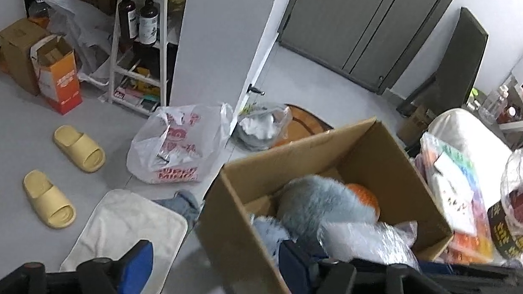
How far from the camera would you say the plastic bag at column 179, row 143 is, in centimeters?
102.5 cm.

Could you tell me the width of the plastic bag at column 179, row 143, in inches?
About 11.5 in.

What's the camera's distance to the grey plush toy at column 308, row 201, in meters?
It's about 0.256 m away.

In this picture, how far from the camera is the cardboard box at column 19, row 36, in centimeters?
100.9 cm, roughly.

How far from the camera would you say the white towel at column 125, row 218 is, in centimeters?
The depth is 98.4 cm.

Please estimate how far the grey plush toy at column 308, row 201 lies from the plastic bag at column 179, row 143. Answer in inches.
About 31.6 in apart.

